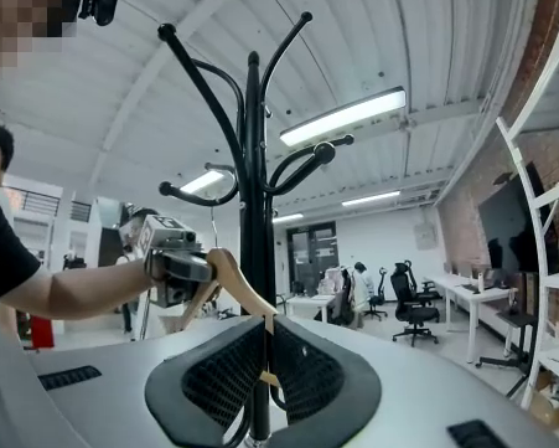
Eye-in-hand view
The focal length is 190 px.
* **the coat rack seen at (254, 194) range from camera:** 0.25 metres
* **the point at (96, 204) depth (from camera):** 3.82 metres
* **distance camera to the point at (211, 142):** 2.26 metres
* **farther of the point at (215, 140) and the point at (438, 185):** the point at (438, 185)
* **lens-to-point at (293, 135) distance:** 1.72 metres
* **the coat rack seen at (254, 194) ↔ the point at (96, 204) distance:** 6.18 metres
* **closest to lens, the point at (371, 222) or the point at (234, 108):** the point at (234, 108)
